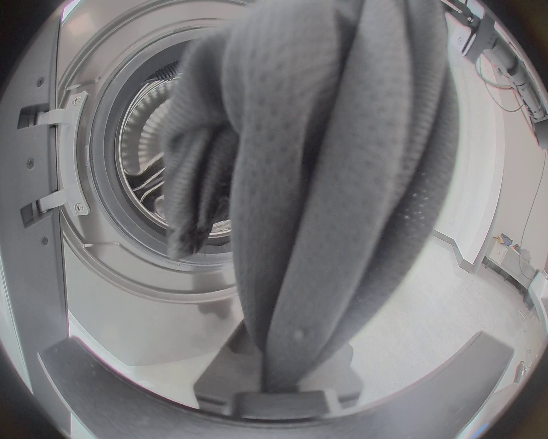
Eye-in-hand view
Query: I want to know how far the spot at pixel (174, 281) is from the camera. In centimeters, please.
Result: Approximately 18.4 centimeters.
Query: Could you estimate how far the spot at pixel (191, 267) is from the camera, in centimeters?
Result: Approximately 18.7 centimeters.
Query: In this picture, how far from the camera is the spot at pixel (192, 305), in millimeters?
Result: Approximately 205 millimeters.
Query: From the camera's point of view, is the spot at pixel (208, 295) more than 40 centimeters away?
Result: Nope.
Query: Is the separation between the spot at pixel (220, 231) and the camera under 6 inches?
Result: Nope.
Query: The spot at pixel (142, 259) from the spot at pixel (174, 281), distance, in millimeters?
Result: Approximately 59 millimeters.
